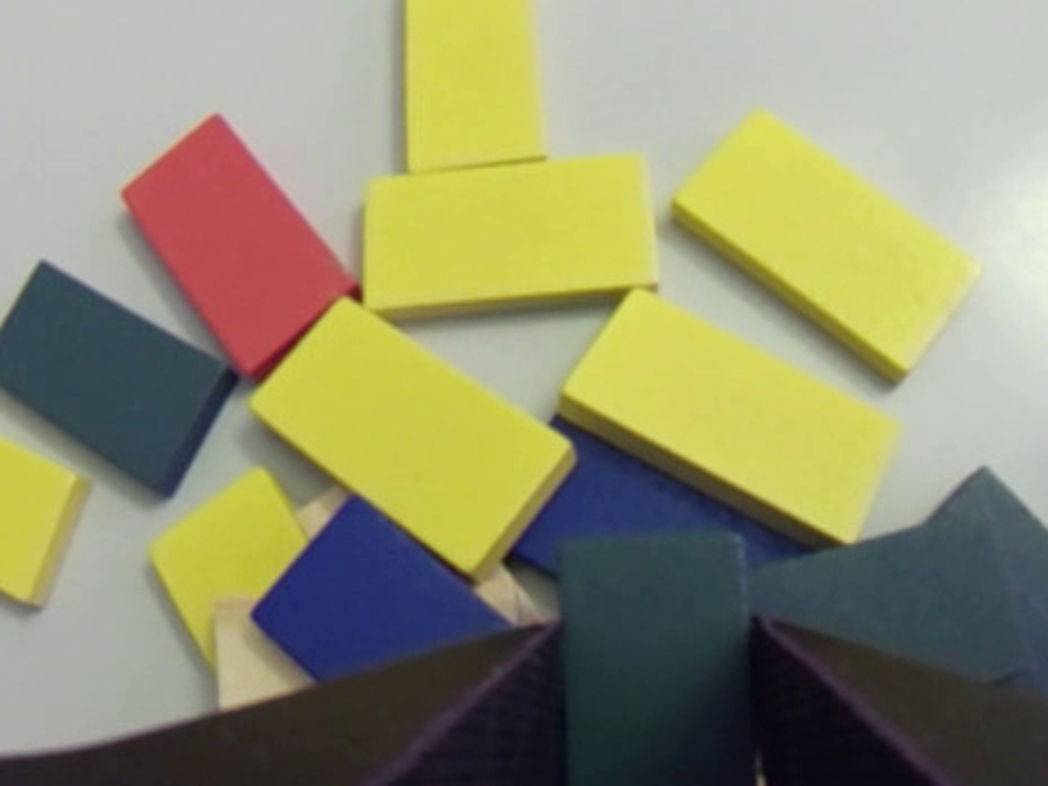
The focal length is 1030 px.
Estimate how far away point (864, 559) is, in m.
0.12
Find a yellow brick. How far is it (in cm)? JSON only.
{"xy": [778, 206], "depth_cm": 14.5}
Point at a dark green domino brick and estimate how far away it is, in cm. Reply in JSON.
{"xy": [89, 363], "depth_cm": 13.8}
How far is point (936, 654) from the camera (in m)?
0.12
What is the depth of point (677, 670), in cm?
12.7
